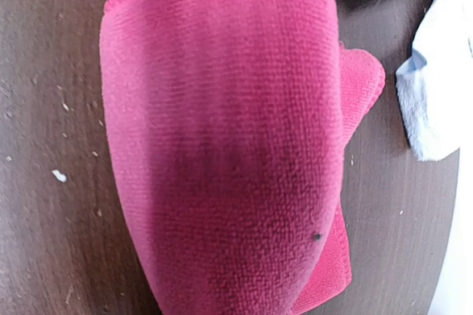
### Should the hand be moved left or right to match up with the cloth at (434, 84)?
Right.

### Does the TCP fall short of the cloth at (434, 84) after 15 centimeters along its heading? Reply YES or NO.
NO.

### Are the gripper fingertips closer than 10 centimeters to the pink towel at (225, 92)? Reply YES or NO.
YES.

